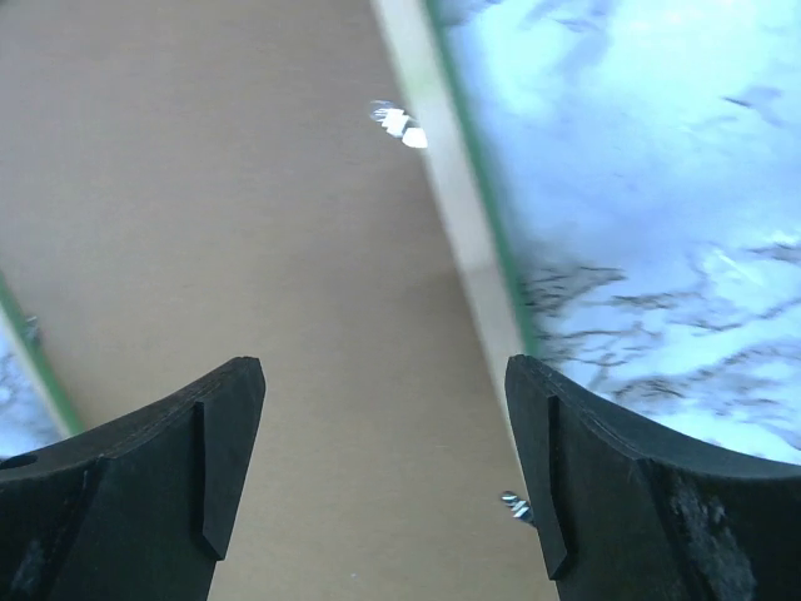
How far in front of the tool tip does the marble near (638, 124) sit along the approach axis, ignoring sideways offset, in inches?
Around 2.7 in
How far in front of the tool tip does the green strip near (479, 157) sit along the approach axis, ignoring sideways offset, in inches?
Around 3.2 in
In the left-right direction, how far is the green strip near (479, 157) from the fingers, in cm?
Right: 3.5 cm
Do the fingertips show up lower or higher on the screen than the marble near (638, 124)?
Lower
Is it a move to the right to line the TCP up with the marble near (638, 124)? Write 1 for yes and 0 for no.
1
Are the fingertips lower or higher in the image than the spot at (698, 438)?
Higher
